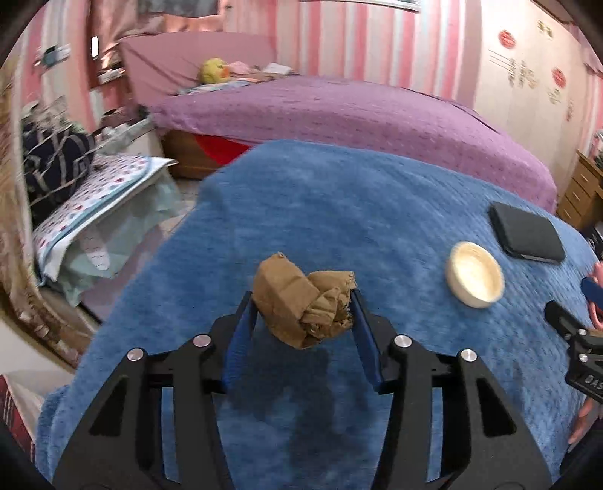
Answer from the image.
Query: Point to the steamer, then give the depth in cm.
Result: not in this picture
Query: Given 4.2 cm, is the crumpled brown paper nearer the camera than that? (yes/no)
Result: no
